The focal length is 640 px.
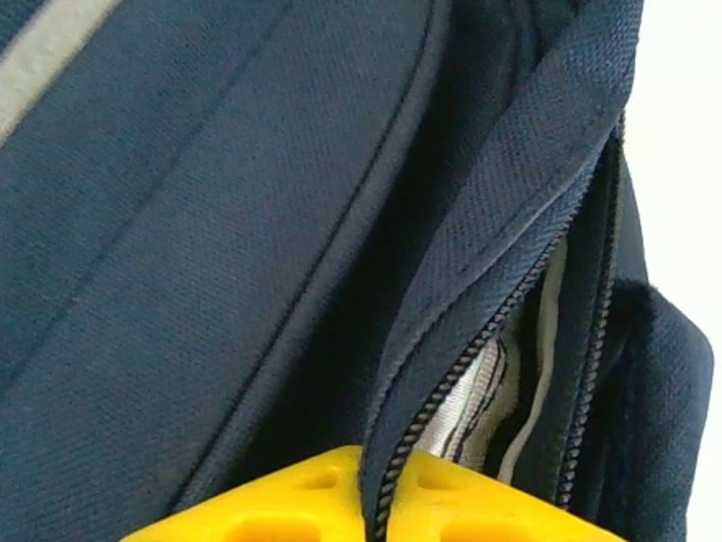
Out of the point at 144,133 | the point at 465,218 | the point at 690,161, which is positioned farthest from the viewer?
the point at 690,161

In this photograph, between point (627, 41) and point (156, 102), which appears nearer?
point (627, 41)

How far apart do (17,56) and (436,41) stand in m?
0.064

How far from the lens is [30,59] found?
9.7 cm

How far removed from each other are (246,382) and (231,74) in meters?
0.047

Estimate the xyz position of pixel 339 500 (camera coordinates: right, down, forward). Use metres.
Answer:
(-0.002, 0.027, 0.074)

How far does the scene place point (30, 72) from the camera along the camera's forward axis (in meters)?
0.096

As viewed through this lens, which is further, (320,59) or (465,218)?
(320,59)

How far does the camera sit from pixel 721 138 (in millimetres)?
204

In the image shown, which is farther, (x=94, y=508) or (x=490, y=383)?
(x=490, y=383)

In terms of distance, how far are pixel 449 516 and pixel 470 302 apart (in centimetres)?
2.4

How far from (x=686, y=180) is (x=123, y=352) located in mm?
178

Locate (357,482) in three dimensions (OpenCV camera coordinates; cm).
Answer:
(0.0, 2.5, 7.7)

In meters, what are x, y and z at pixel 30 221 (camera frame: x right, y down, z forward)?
(-0.047, -0.007, 0.092)

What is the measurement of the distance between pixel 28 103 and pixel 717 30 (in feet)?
0.706

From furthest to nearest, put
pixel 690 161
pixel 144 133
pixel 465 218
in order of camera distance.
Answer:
pixel 690 161, pixel 144 133, pixel 465 218

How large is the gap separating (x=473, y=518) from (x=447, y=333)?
21mm

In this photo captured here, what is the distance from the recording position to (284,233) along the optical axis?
0.092m

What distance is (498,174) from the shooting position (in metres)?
0.074

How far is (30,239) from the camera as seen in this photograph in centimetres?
9.2

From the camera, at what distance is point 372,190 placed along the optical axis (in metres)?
0.095

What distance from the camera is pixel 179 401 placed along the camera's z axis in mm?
86

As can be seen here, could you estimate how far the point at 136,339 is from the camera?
8.8 cm
